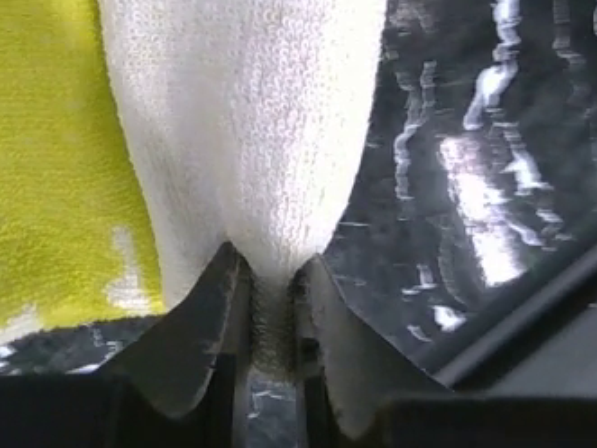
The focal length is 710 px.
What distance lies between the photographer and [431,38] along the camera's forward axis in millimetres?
197

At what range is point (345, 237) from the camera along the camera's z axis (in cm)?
21.5

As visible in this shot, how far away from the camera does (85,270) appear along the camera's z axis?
15.4 cm

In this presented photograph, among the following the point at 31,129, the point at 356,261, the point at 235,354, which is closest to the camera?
the point at 235,354

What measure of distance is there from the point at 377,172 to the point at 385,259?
3.2 centimetres

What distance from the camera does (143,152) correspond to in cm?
13.8

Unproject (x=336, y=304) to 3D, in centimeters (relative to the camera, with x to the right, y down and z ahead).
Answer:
(0.6, 1.2, 10.8)

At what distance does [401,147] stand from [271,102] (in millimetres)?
97

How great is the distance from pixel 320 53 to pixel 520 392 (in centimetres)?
21.6

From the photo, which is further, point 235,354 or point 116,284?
point 116,284

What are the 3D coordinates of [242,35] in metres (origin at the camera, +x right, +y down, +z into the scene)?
(-0.010, -0.032, 0.119)

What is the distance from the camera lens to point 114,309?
16.1 centimetres

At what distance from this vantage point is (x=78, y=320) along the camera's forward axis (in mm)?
159

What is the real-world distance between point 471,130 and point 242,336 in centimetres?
12.8

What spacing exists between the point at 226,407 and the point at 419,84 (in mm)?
136

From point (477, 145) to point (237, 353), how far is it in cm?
14.3

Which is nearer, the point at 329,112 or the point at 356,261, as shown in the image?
the point at 329,112

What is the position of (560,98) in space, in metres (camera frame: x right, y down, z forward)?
(0.086, -0.042, 0.231)

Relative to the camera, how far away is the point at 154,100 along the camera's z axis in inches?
5.19

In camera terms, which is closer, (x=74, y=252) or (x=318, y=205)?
(x=318, y=205)

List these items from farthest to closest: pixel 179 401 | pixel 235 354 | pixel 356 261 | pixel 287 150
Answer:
pixel 356 261 > pixel 287 150 > pixel 235 354 > pixel 179 401

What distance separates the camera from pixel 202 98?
0.412 feet

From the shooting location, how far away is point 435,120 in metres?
0.211
